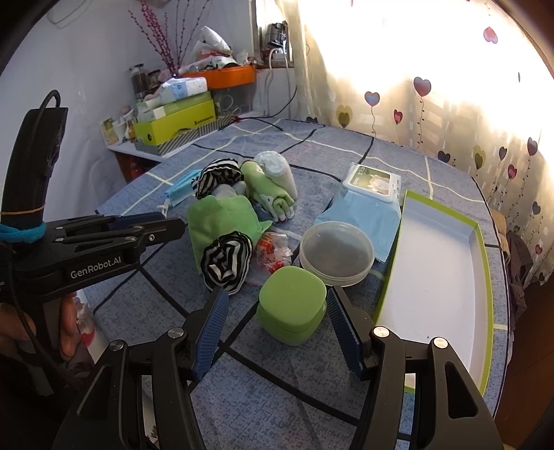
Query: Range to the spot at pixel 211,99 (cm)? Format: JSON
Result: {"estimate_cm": 63.6}
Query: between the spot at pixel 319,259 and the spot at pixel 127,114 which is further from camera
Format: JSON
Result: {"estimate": "spot at pixel 127,114"}
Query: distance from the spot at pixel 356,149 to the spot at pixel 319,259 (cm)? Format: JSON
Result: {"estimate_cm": 40.7}
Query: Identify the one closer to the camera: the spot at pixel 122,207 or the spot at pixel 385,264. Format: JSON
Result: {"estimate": "spot at pixel 385,264"}
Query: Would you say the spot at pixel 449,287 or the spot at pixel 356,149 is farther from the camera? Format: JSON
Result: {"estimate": "spot at pixel 356,149"}
